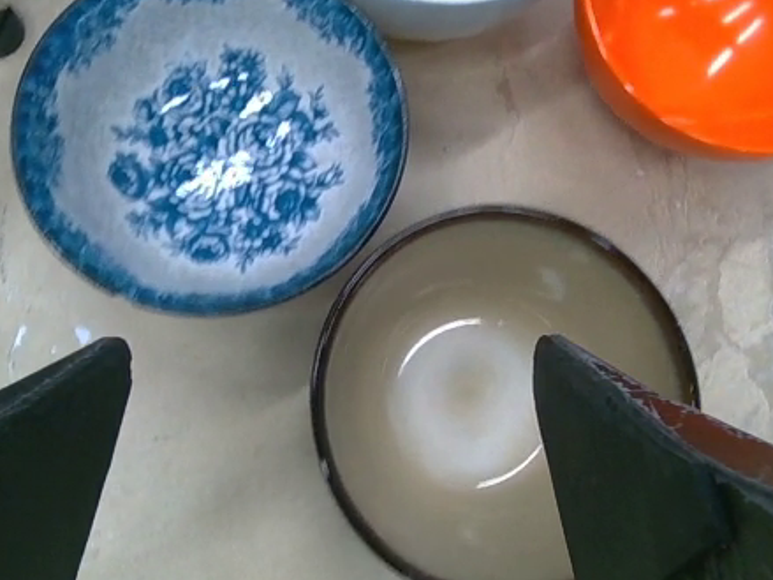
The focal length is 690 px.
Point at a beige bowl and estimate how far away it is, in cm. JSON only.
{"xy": [423, 408], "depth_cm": 24.0}
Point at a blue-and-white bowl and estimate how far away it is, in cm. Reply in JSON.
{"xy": [208, 120], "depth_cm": 25.4}
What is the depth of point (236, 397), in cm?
24.4
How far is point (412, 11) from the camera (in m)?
0.218
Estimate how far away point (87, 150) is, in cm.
22.9
